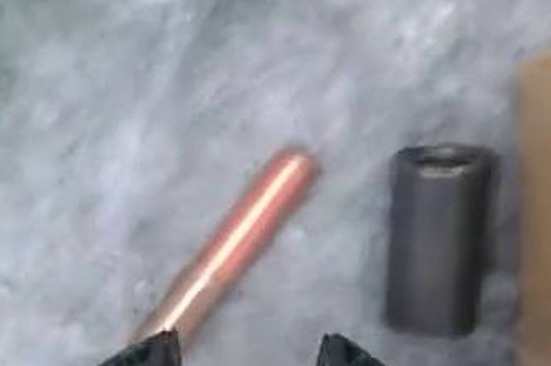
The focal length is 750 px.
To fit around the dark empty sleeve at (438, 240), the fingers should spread 0.02 m.
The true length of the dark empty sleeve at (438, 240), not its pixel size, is 0.04 m.
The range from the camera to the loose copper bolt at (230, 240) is 0.14 m.
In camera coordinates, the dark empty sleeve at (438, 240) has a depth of 0.13 m.
